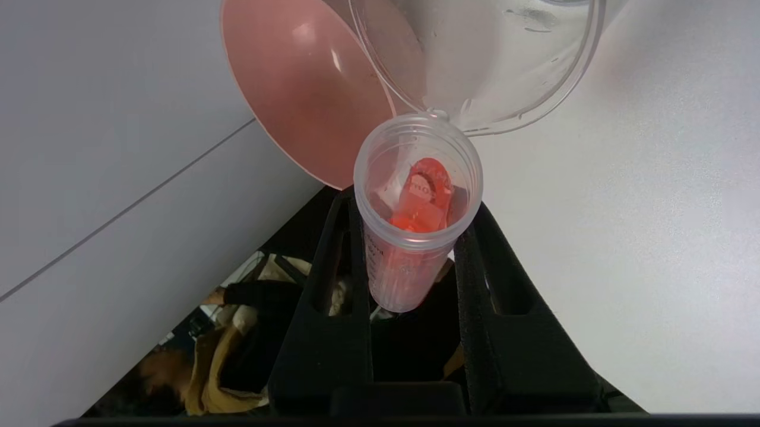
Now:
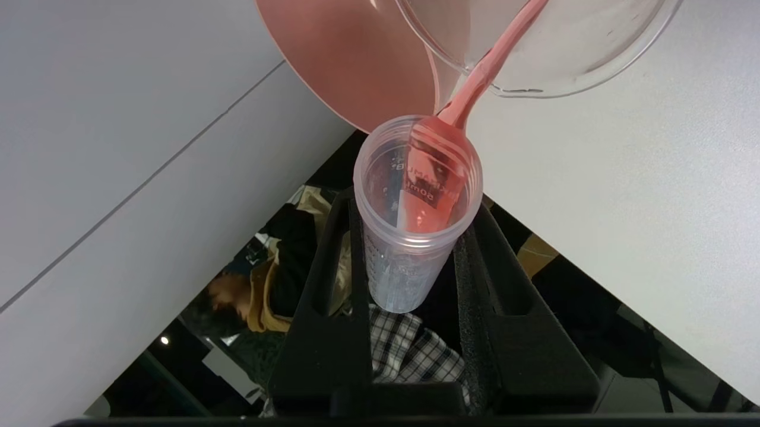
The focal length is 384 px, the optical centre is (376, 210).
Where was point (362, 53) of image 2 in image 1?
[327, 113]
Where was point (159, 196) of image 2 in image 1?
[104, 250]
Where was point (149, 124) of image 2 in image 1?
[104, 173]
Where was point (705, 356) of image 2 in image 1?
[656, 409]
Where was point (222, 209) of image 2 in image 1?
[171, 268]
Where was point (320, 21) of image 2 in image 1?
[289, 82]
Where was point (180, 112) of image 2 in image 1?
[139, 163]
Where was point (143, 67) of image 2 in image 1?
[108, 115]
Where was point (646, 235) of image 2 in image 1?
[591, 285]
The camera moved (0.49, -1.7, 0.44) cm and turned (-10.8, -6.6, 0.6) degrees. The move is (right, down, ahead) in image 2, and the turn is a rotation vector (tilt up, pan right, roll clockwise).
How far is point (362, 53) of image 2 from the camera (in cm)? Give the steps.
In image 1: (327, 113)
Lens distortion: small
Corrected for the turn = (327, 113) rotated by (10.8, 6.6, -0.6) degrees = (368, 33)
Disparity in y = 33 - 53 = -20 px
Pixels from centre = 33 - 210 = -177 px
Depth = (focal length · move down - pixels from centre · move ahead) / disparity = (384 · (-1.7) - (-177) · 0.44) / (-20) = (-652.8 - (-77.88)) / (-20) = -574.92 / (-20) = 28.7 cm
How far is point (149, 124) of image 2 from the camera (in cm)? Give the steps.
In image 1: (104, 173)
Lens distortion: small
Corrected for the turn = (104, 173) rotated by (10.8, 6.6, -0.6) degrees = (157, 106)
Disparity in y = 106 - 124 = -18 px
Pixels from centre = 106 - 210 = -104 px
Depth = (focal length · move down - pixels from centre · move ahead) / disparity = (384 · (-1.7) - (-104) · 0.44) / (-18) = (-652.8 - (-45.76)) / (-18) = -607.04 / (-18) = 33.7 cm
